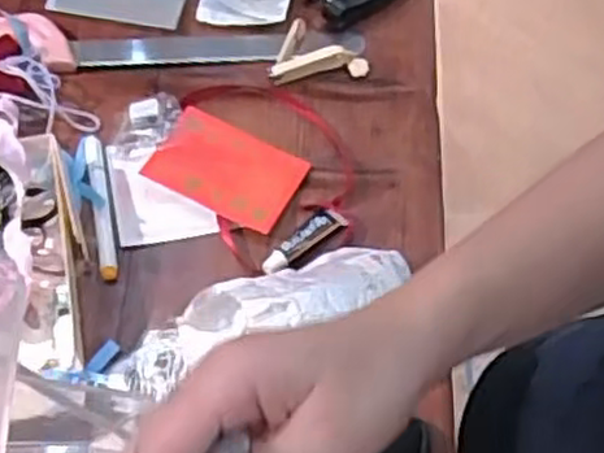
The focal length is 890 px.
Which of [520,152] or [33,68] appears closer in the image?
[33,68]

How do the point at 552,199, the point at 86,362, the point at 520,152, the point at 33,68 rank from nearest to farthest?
the point at 552,199 → the point at 86,362 → the point at 33,68 → the point at 520,152

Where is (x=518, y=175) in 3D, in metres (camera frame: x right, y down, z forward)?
(0.426, -0.099, 1.751)

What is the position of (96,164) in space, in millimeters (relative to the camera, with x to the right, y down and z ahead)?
(-162, -49, 702)

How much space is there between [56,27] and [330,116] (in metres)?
0.25

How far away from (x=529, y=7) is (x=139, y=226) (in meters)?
1.46

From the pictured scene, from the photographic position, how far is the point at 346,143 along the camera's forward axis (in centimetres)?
74.1

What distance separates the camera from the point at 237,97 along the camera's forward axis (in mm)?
757

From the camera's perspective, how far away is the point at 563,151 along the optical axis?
1.80 m

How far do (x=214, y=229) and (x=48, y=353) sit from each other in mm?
156

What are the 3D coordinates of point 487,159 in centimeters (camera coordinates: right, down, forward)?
(36.9, -13.4, 177.4)

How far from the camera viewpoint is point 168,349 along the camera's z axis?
632mm

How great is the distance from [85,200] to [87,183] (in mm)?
14

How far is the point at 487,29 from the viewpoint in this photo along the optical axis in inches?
74.99

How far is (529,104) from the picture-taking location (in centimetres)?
185.0

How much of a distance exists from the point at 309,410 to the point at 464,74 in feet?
5.36

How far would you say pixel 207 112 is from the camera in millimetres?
743

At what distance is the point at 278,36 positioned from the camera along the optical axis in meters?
0.78

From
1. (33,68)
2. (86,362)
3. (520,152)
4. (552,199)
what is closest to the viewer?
(552,199)

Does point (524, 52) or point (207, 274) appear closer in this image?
point (207, 274)

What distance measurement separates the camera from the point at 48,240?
0.68 metres

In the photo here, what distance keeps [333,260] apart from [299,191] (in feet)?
0.27
